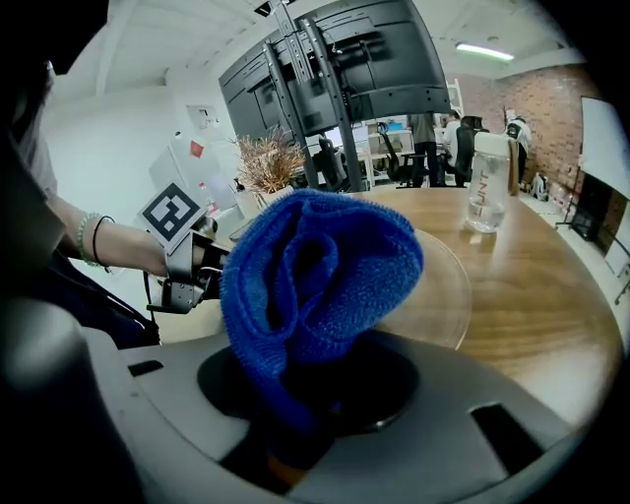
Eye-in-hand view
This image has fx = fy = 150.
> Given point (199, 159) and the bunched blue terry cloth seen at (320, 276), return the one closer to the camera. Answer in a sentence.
Between point (199, 159) and the bunched blue terry cloth seen at (320, 276), the one that comes first in depth is the bunched blue terry cloth seen at (320, 276).
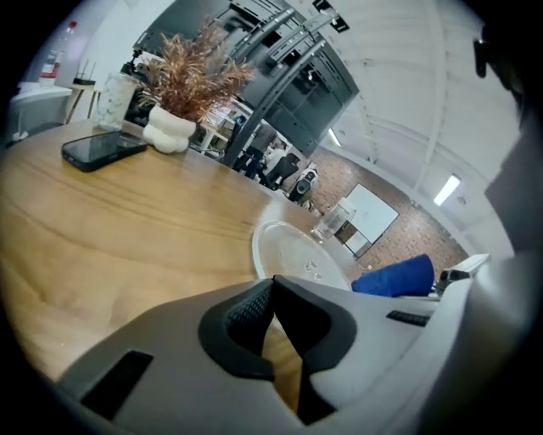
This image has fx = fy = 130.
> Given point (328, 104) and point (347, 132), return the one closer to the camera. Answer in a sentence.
Between point (328, 104) and point (347, 132), the one that comes first in depth is point (328, 104).
